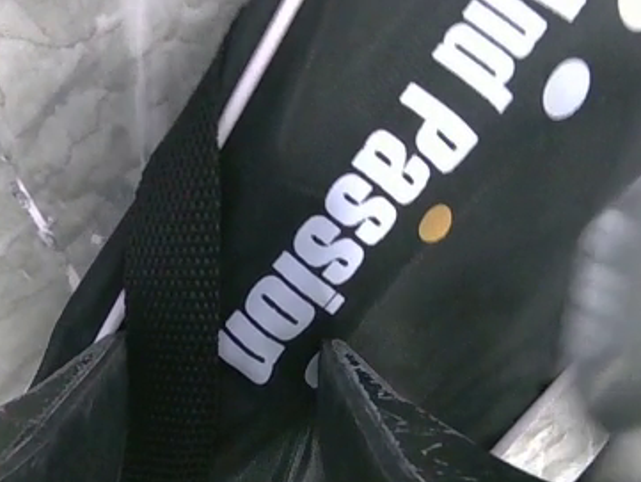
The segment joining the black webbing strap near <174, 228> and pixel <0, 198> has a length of 3.6 centimetres.
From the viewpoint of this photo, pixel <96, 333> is 14.5 centimetres away.
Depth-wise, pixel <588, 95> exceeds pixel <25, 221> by 2.1 centimetres.
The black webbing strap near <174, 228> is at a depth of 13.9 centimetres.
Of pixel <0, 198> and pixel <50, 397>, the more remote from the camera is pixel <0, 198>.
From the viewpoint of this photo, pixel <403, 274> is 15.2 centimetres away.
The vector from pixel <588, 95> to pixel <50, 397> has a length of 12.7 centimetres.
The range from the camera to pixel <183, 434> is 14.3 centimetres.
